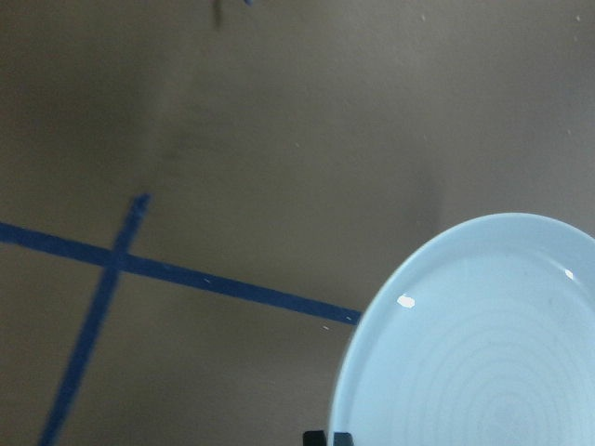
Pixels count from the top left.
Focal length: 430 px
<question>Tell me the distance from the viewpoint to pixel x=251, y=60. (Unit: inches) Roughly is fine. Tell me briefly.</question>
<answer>10 inches or so.</answer>
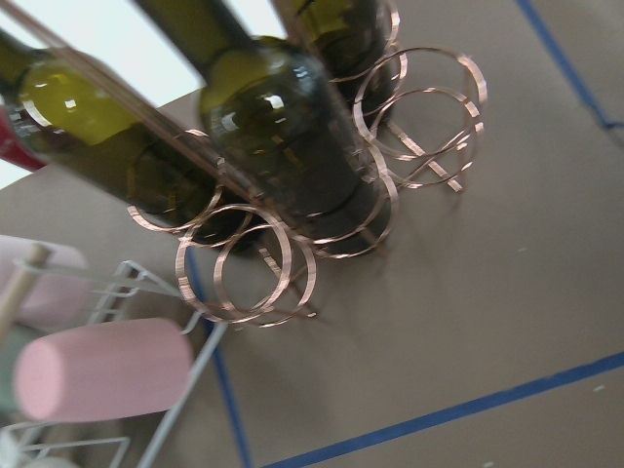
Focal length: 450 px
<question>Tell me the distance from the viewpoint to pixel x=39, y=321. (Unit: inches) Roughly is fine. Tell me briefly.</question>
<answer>15 inches or so.</answer>
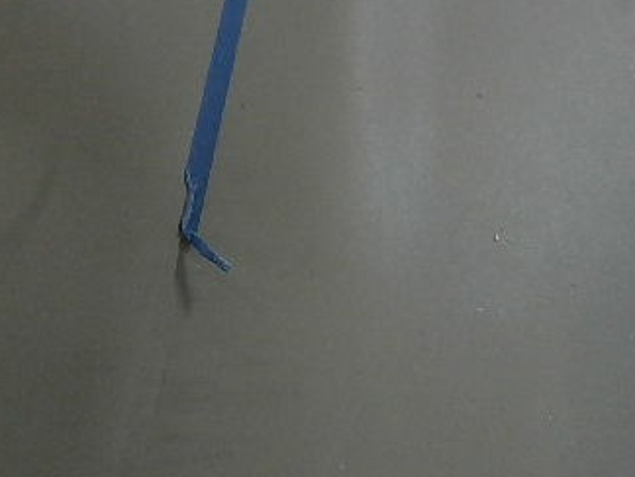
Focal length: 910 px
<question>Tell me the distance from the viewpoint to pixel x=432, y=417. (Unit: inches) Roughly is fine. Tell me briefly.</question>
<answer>14 inches or so.</answer>
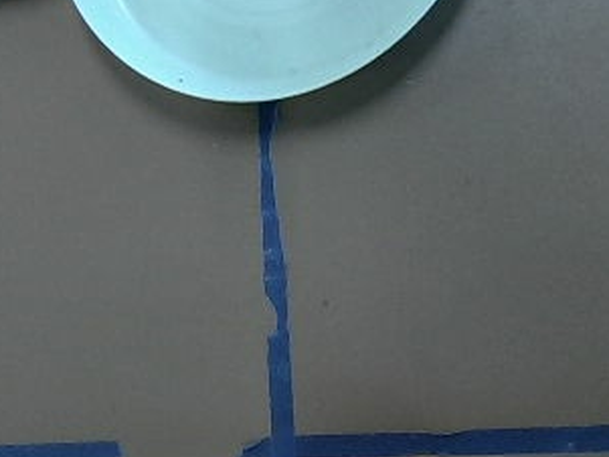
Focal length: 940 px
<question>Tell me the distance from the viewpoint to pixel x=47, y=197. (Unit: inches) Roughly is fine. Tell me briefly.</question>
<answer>16 inches or so.</answer>
